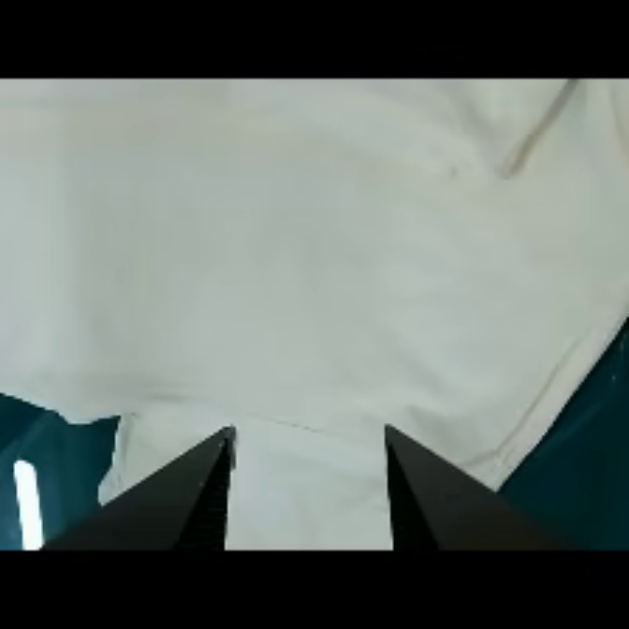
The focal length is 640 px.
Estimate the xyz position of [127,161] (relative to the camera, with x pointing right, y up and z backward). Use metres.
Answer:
(-0.082, 0.106, -0.361)

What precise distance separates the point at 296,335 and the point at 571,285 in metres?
0.138

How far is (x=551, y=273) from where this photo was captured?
11.21 inches

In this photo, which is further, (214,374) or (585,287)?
(214,374)

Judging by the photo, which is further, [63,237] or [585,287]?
[63,237]

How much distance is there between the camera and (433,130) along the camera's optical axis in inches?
11.20

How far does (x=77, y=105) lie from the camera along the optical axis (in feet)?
1.186

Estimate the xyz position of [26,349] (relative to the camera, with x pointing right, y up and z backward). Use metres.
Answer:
(-0.168, 0.000, -0.440)

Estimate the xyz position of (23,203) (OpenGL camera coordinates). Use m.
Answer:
(-0.153, 0.090, -0.396)

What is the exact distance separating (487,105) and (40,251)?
0.275 metres

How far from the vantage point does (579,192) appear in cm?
26.9

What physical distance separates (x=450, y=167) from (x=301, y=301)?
0.102 metres

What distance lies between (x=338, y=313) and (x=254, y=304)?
5.0 centimetres

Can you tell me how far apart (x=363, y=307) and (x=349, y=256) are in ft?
0.088

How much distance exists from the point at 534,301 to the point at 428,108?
99 mm

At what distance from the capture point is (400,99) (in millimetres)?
286

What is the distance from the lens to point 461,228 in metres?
0.296

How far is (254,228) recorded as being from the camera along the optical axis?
0.342m

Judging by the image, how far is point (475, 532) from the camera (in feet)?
0.352

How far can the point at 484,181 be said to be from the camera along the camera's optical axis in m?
0.284
